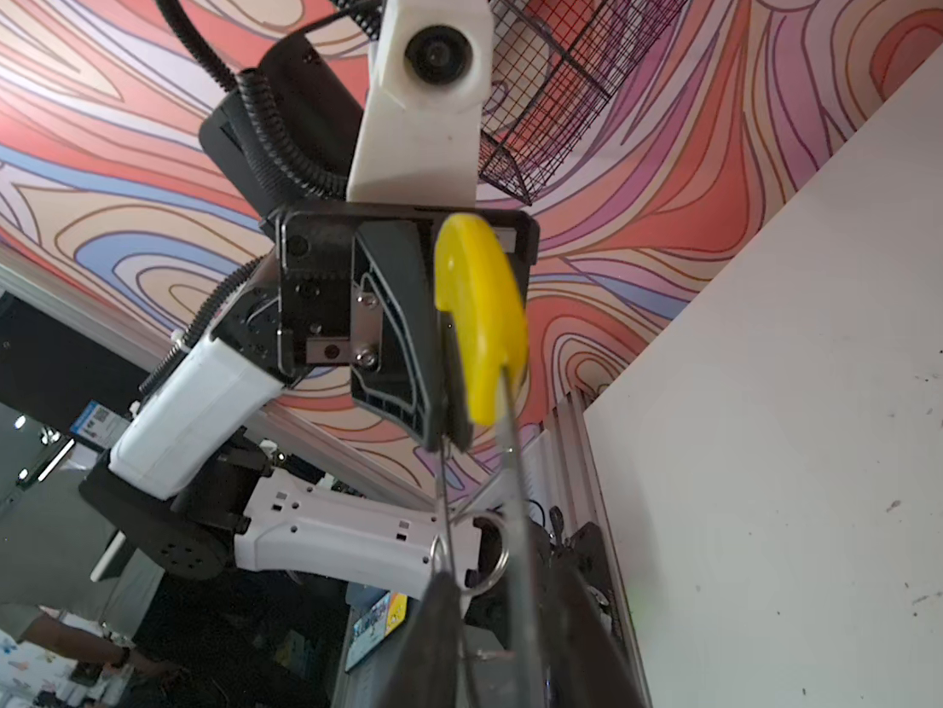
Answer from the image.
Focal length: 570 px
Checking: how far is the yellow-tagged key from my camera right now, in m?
Approx. 0.10 m.
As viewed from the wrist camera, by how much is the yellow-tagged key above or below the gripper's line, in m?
0.04 m up.
